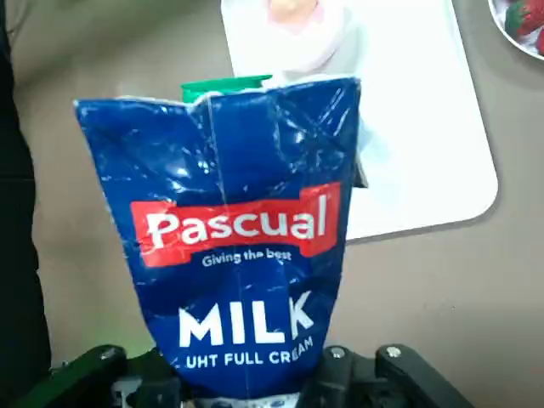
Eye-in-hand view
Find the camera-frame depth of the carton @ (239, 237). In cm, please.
7.8 cm
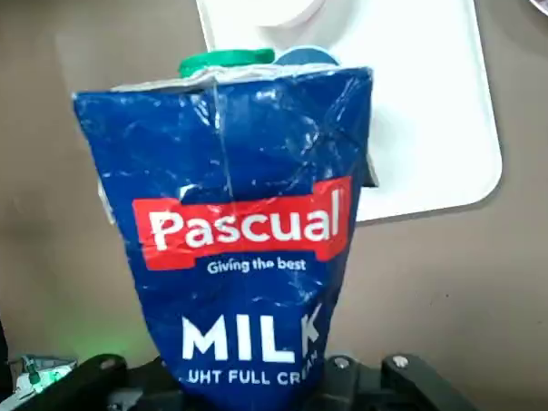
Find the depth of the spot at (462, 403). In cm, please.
8.4 cm
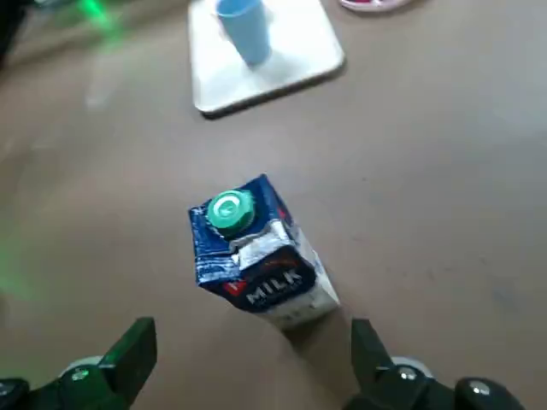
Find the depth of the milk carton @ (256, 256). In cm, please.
20.7 cm
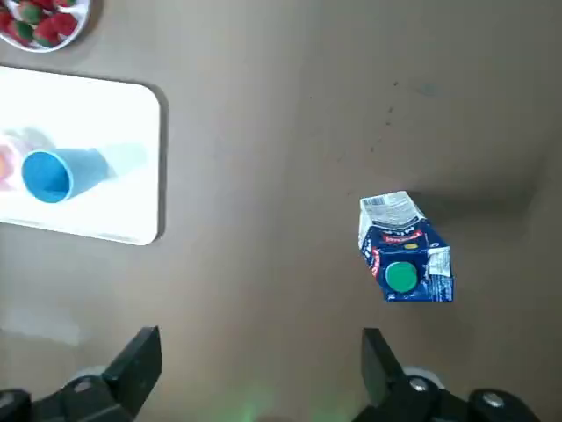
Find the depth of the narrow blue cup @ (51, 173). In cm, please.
51.7 cm
